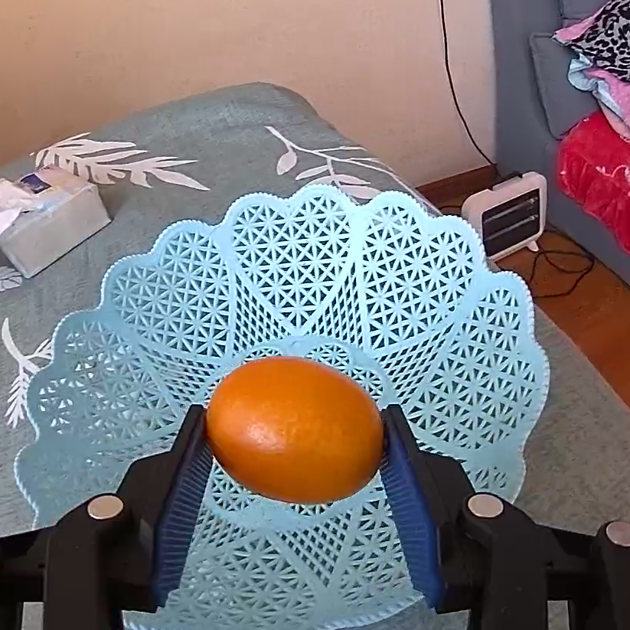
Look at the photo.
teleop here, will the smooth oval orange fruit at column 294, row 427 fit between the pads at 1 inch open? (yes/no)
No.
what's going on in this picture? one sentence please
a gripper with blue-padded jaws is holding a smooth oval orange fruit over a light blue lattice basket that sits on a grey leaf-patterned cover.
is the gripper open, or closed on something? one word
closed
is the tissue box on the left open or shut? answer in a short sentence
it's open, with tissue sticking out of the top.
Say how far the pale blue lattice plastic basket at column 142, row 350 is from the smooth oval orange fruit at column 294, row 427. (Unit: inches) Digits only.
6.3
